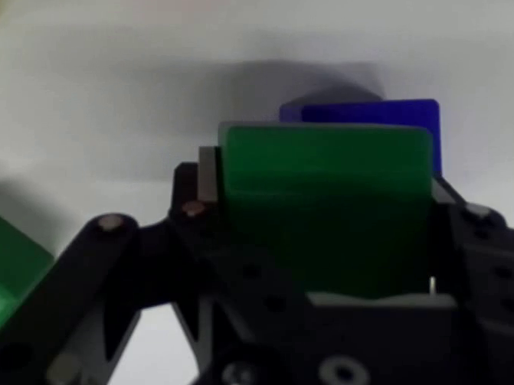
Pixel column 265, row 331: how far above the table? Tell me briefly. It's 155 millimetres up.
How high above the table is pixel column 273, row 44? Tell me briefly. It's 0 millimetres up.
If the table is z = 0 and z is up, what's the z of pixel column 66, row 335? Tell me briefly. Its height is 149 millimetres.
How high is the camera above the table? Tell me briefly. It's 232 millimetres up.
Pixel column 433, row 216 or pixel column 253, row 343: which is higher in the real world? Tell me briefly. Pixel column 253, row 343 is higher.
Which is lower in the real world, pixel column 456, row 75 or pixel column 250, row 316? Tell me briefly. Pixel column 456, row 75 is lower.
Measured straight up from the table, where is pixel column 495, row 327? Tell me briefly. Its height is 155 millimetres.
